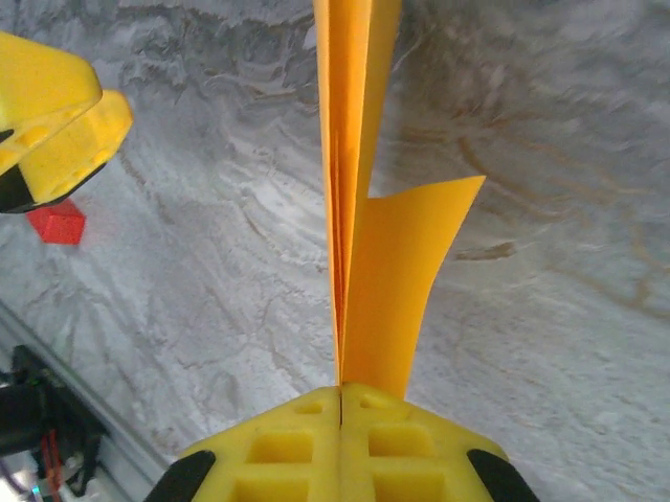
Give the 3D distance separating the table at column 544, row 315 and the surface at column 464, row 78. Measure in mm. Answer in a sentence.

My estimate is 102 mm.

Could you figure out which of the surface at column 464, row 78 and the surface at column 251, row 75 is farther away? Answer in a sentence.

It's the surface at column 251, row 75.

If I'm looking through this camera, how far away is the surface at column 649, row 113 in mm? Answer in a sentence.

It's 135 mm away.

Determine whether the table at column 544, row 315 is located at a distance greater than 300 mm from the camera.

No.

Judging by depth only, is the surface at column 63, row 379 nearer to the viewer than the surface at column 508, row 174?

No.

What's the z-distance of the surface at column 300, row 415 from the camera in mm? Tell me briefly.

76 mm from the camera.

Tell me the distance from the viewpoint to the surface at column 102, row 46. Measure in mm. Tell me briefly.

Close to 377 mm.

